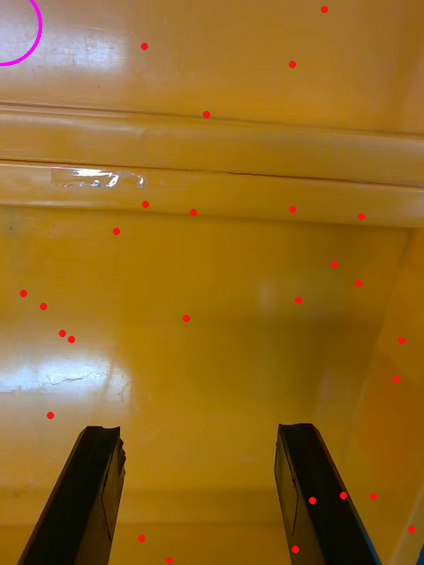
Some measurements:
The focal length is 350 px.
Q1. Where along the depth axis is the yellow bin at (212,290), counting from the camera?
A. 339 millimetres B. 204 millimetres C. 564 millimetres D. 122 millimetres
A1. B

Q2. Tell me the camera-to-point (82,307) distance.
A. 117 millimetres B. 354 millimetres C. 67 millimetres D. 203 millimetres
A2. D

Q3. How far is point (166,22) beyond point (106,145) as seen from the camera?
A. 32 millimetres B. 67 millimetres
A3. A

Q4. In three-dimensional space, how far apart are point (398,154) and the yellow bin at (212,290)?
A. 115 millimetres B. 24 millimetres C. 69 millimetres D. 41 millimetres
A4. A

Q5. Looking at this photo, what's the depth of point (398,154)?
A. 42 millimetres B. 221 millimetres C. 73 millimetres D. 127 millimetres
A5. D

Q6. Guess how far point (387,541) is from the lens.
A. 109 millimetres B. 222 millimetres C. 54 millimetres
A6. B

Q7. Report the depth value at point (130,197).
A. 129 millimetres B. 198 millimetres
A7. A

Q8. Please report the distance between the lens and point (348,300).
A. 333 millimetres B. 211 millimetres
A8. B

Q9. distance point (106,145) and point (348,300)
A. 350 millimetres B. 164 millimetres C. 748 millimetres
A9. B

